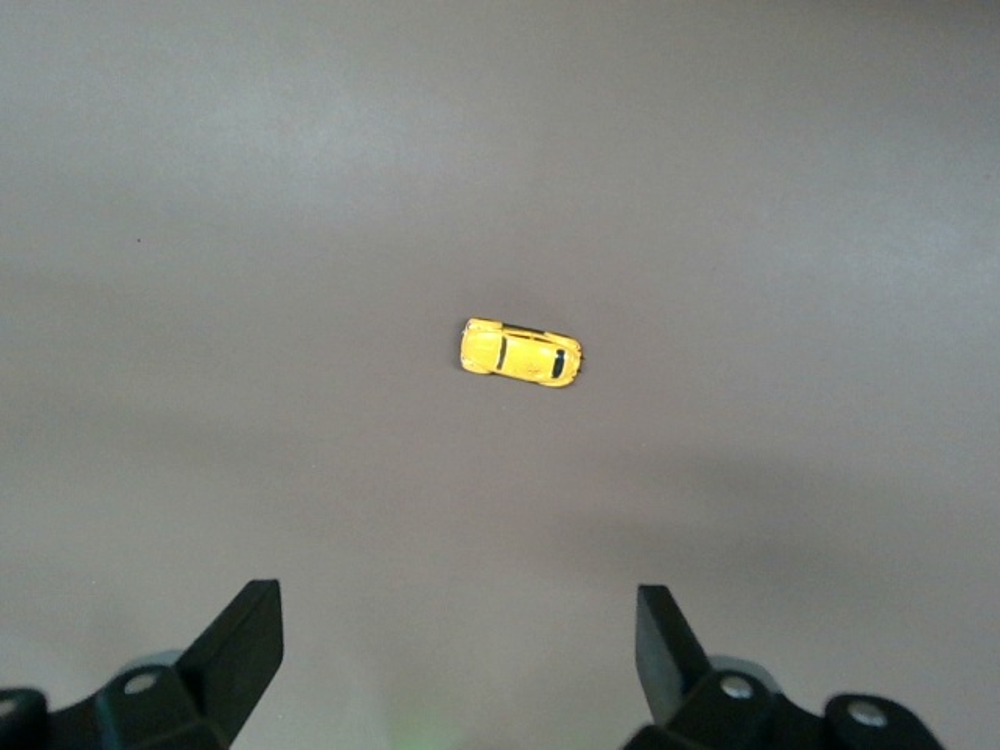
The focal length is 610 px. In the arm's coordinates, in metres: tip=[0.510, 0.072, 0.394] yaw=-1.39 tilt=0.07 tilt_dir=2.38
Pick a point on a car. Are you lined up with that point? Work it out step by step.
Car: pixel (521, 352)
Going straight down, the gripper lands at: (512, 375)
Offset right in the picture ≈ 0.009 m
Offset up in the picture ≈ 0.026 m
Picture right, in the arm's axes = (cos(yaw), sin(yaw)) = (cos(-1.39), sin(-1.39)) = (0.180, -0.984)
Picture up, in the arm's axes = (-sin(yaw), cos(yaw)) = (0.984, 0.180)
Move = offset right × picture right + offset up × picture up = 0.009 × (0.180, -0.984) + 0.026 × (0.984, 0.180) = (0.027, -0.004) m
Goal = tip + move = (0.510, 0.072) + (0.027, -0.004) = (0.537, 0.068) m
Distance to move = √(0.027² + (-0.004)²) = 0.027 m
Lined up (within 0.02 m)? 0.027 ≥ 0.02, so no
